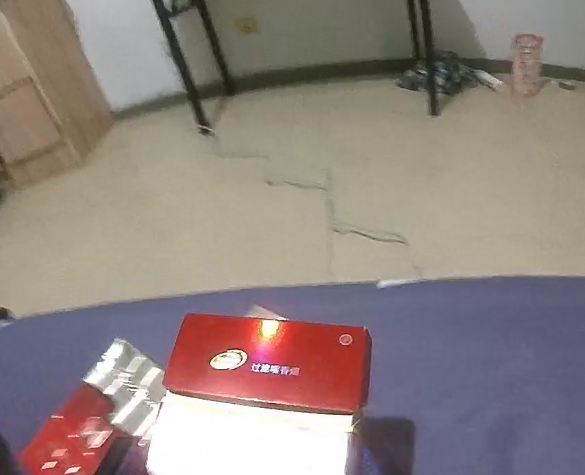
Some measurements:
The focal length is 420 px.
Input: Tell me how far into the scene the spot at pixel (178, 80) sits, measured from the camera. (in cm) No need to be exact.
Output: 201
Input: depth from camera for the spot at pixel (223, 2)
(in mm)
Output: 1732
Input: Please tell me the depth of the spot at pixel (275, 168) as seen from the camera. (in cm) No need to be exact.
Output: 141
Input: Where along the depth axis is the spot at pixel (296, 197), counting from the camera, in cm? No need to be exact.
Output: 128
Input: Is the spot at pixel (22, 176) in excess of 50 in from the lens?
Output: Yes.
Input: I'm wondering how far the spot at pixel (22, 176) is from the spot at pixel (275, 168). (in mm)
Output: 1368
